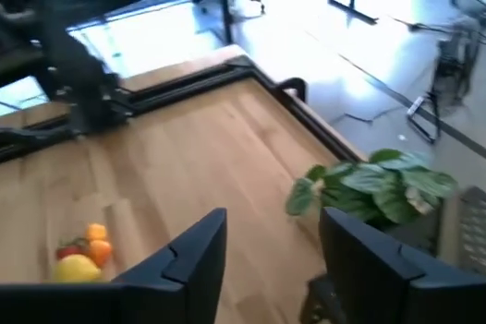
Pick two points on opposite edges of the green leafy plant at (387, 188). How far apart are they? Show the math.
True size ≈ 18.5 cm
Opposite edges: (303, 177), (445, 196)
Size in pixels = √((445 - 303)² + (196 - 177)²) = 143 px
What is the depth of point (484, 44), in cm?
246.7
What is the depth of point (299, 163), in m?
0.54
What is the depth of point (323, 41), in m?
2.66
